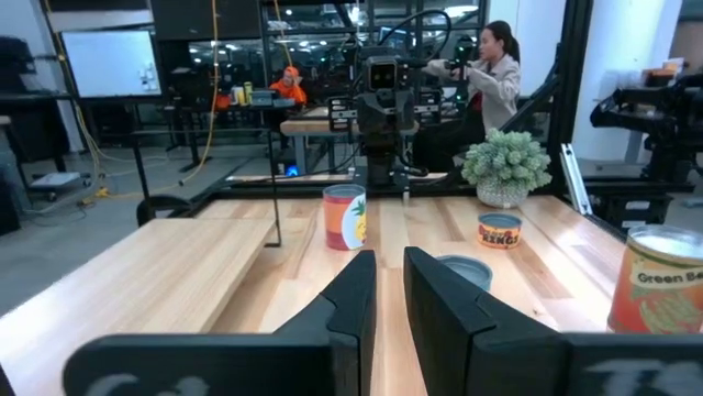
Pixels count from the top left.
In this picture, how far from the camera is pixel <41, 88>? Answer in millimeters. around 3369 millimeters
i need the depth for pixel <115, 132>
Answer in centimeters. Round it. around 356 centimeters
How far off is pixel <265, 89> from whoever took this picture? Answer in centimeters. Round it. around 337 centimeters
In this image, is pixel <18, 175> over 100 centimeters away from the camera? yep
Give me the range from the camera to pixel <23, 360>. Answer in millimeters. around 273 millimeters
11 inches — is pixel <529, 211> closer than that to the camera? nope
